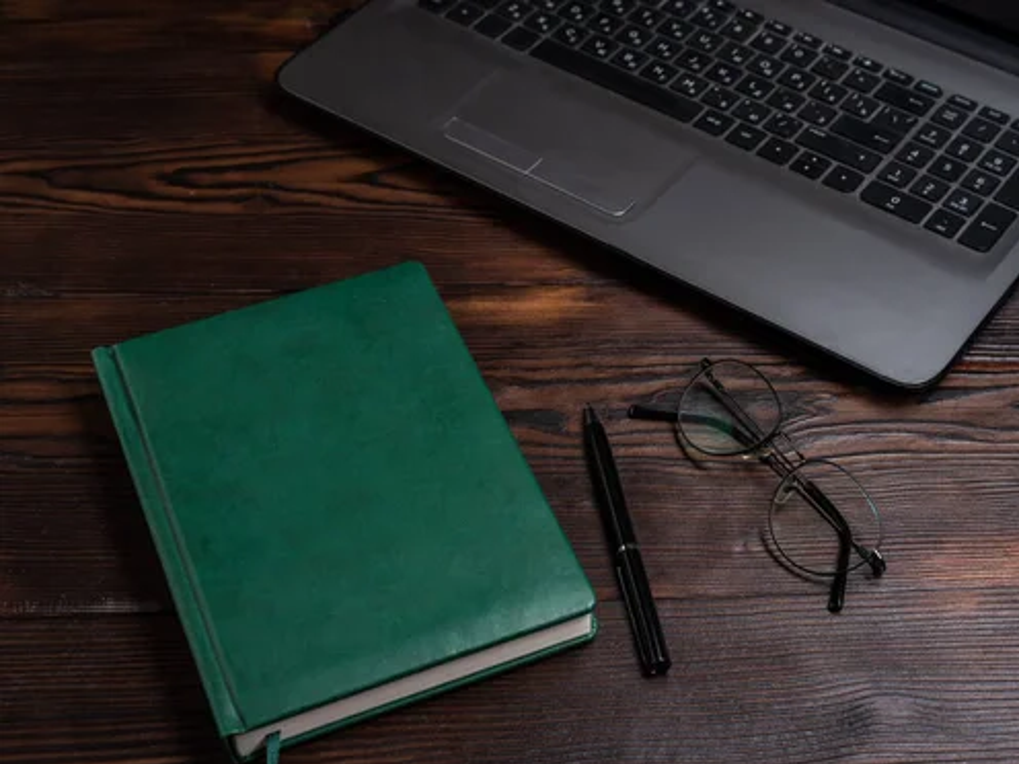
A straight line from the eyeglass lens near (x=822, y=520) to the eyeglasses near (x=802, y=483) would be 0.023m long.
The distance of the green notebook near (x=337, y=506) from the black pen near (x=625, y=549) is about 0.138m.
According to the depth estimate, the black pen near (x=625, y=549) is 1.014m from the camera.
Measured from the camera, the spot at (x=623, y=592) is 1.011m away.
